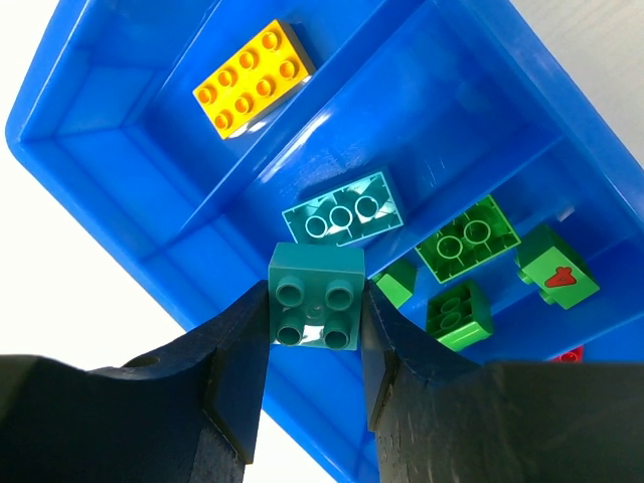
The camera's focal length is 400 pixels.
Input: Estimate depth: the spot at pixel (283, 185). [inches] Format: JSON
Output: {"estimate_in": 10}
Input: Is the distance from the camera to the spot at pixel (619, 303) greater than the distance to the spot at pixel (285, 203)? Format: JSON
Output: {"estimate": false}
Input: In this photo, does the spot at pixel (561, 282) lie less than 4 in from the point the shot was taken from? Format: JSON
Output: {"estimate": false}
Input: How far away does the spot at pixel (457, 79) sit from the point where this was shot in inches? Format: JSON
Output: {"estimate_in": 8}
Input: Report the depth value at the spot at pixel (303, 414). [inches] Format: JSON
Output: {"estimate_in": 8}
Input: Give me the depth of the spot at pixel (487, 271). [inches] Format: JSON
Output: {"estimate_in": 9}
